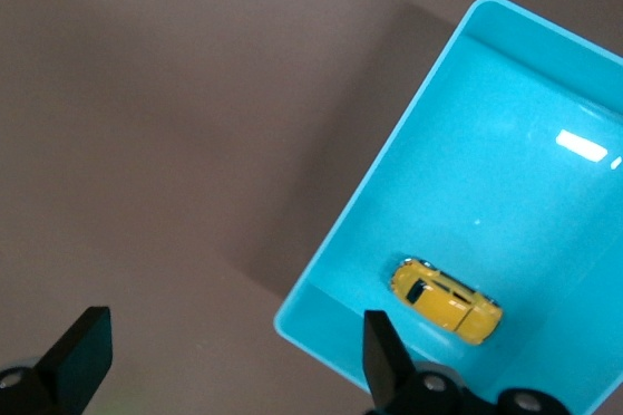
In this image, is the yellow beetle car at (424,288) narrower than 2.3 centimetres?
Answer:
no
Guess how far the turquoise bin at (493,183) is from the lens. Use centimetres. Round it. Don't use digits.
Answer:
forty centimetres
